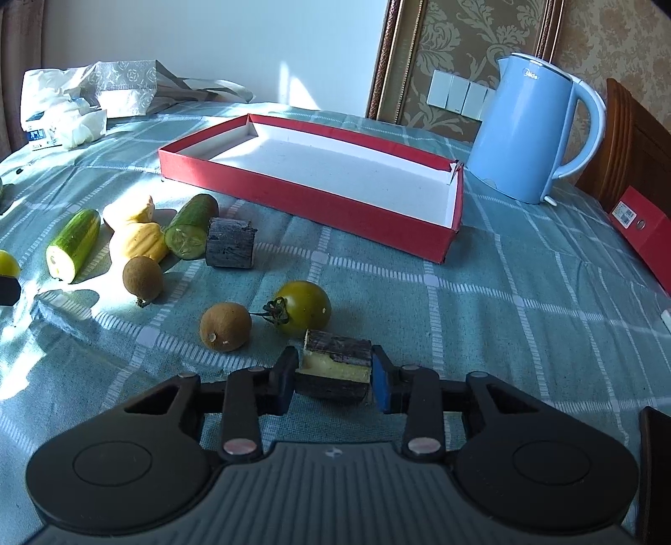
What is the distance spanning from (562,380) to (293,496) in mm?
237

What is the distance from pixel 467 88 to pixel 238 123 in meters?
0.53

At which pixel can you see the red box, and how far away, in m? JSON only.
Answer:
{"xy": [302, 201], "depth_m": 0.263}

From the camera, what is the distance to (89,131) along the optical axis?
0.38 meters

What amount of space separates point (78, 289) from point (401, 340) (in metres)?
0.24

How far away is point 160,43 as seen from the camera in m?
0.61

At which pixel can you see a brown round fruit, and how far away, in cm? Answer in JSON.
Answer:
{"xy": [225, 326], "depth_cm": 15.8}

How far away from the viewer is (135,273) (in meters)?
0.17

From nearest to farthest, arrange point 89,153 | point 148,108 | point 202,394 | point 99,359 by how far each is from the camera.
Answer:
point 202,394 → point 99,359 → point 89,153 → point 148,108

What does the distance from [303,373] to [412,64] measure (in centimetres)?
70.8

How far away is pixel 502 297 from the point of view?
0.24m

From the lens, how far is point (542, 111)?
0.34 metres

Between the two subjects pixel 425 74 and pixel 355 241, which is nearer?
pixel 355 241

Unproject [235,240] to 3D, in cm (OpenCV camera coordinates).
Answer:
(-6.5, -2.6, 20.3)

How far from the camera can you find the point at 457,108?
0.62 meters

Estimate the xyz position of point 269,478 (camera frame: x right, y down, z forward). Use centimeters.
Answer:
(-1.1, 3.6, 4.7)

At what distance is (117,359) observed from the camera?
5.95 inches

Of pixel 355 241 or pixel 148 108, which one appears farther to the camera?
pixel 148 108

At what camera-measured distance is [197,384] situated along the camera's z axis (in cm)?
8.2
